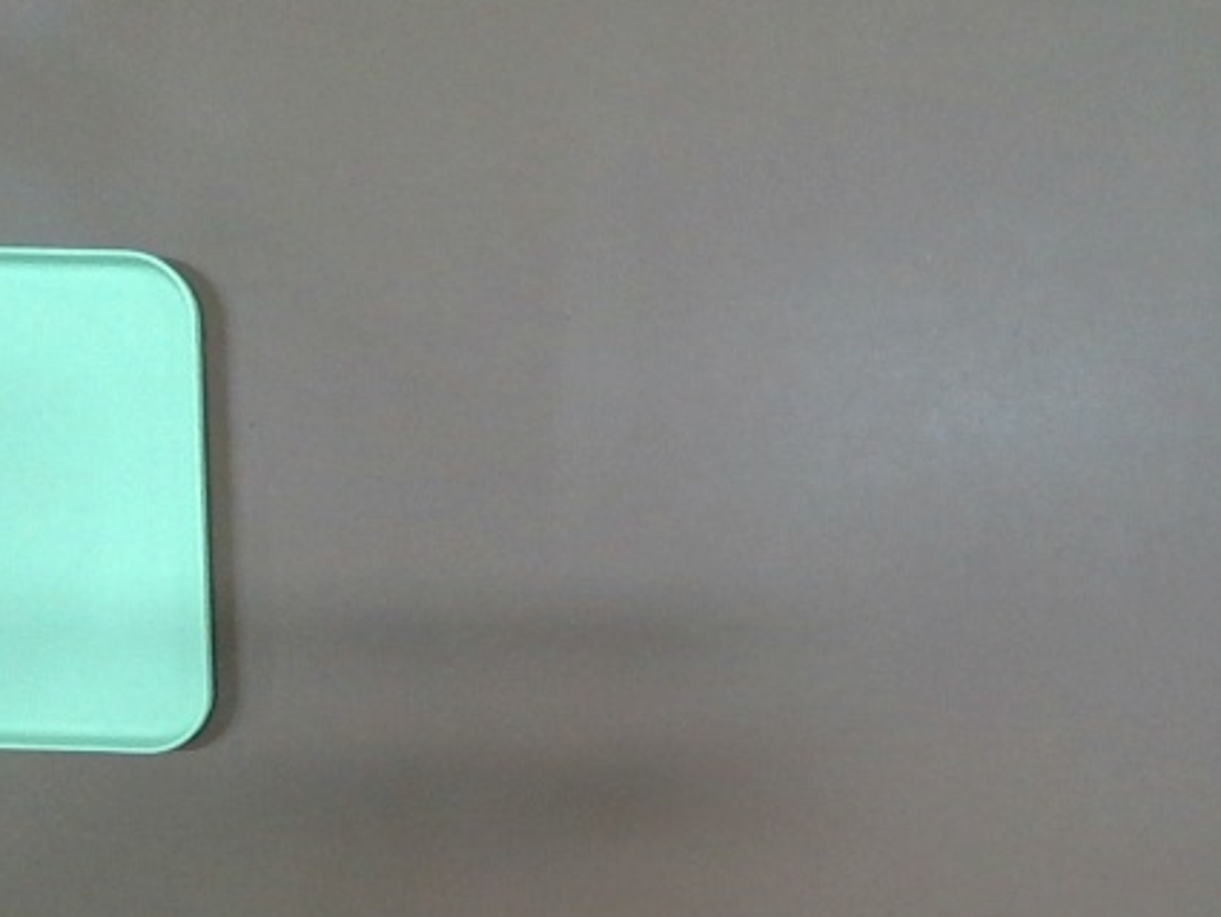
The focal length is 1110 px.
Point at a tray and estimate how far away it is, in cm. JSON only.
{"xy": [24, 600], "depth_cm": 60.0}
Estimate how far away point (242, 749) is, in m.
0.61
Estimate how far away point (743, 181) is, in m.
0.57
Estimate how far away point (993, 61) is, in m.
0.56
